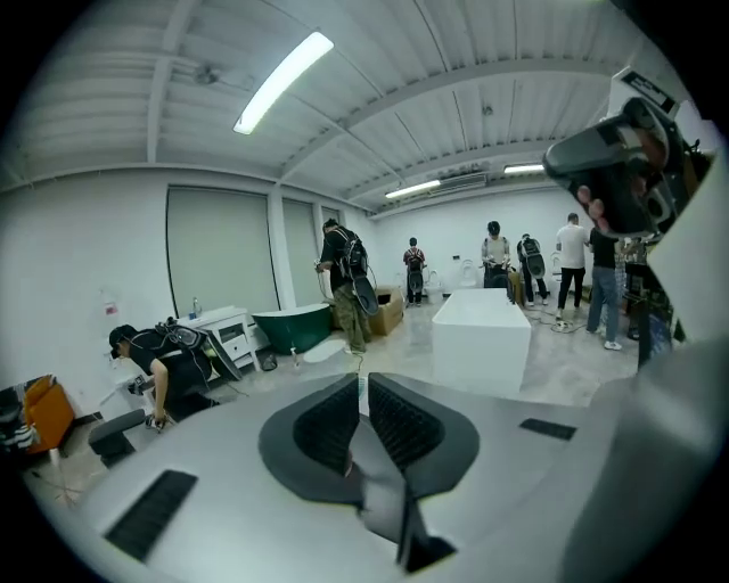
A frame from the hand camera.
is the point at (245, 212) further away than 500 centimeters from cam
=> no
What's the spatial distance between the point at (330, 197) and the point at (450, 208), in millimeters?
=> 2997 millimeters
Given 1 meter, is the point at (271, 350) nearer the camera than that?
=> no
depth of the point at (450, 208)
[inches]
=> 153.6 inches
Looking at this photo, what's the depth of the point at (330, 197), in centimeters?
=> 358.0 centimeters
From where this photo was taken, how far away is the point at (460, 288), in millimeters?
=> 4015 millimeters
